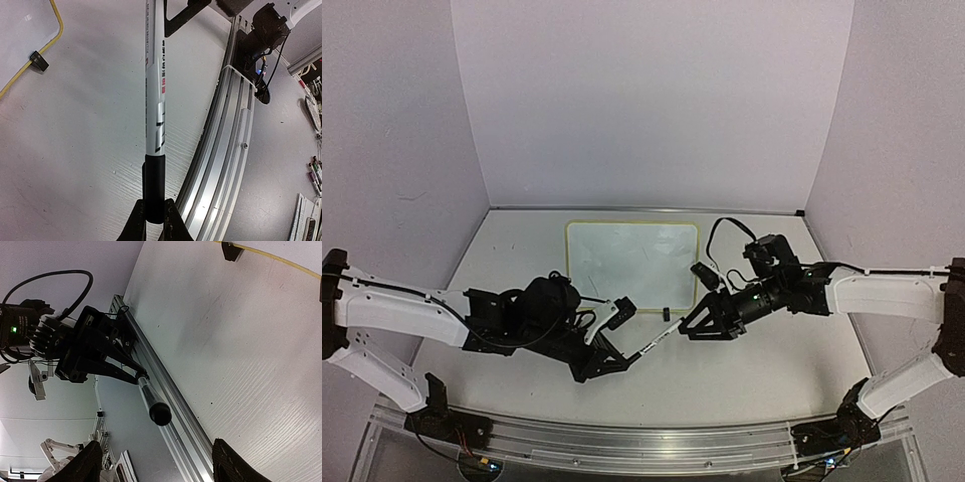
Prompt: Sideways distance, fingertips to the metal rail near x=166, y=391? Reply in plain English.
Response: Taken left-right from the claw, the metal rail near x=166, y=391 is located 0.7 inches right.

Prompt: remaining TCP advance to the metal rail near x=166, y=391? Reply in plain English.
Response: The fingertips would come level with the metal rail near x=166, y=391 after a forward move of 9.1 inches.

